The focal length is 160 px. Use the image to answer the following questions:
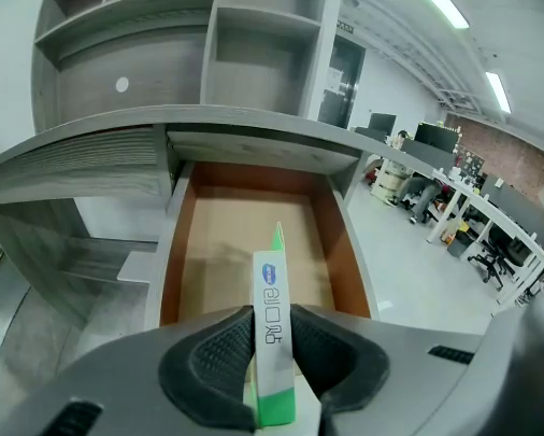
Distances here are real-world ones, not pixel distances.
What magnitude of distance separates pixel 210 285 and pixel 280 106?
0.522m

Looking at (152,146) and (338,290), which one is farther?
(338,290)

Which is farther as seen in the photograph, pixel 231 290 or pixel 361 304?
pixel 231 290

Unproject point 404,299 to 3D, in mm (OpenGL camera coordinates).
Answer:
(858, -511, -799)

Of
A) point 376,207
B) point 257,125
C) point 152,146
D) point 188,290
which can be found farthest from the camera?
point 376,207

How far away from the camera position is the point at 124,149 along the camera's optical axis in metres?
0.121

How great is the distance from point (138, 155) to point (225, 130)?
0.092 m

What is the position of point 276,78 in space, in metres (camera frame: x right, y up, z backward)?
(0.017, 0.419, -0.404)

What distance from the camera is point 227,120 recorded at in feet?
0.324

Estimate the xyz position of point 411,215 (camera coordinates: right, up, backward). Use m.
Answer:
(2.039, 0.058, -1.968)

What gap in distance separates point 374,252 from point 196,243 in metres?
1.347

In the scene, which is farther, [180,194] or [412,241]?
[412,241]

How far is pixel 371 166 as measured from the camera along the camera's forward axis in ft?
9.359

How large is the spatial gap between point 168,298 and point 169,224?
0.216ft

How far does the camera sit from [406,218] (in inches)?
72.63

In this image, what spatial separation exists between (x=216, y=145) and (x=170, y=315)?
0.560ft

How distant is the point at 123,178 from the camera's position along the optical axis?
0.451 ft

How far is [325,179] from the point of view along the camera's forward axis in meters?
0.228

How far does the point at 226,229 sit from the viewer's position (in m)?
0.205

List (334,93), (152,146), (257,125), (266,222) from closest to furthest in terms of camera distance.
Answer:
(257,125) → (152,146) → (266,222) → (334,93)

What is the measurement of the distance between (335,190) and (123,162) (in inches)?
10.01

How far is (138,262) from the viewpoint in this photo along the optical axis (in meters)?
0.424

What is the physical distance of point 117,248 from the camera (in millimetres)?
436
